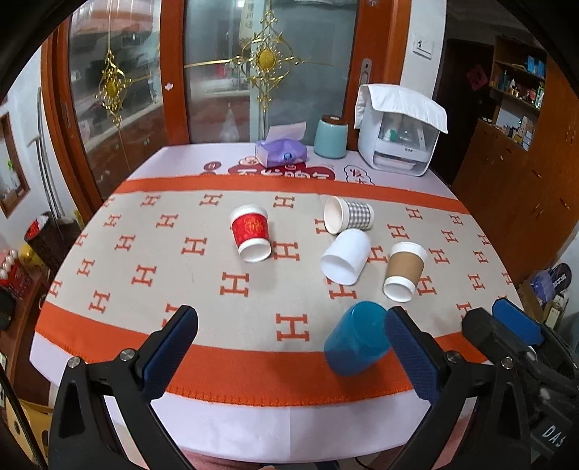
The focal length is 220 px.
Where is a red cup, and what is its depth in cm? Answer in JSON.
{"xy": [248, 219], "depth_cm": 36.9}
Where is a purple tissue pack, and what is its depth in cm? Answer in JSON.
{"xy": [280, 152], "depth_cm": 61.6}
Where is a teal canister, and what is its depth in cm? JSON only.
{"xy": [332, 128], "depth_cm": 63.5}
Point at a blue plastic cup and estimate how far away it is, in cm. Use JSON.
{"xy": [356, 343], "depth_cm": 20.3}
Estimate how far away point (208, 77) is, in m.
0.603
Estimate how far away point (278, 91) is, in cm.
67.3
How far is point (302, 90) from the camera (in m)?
0.671
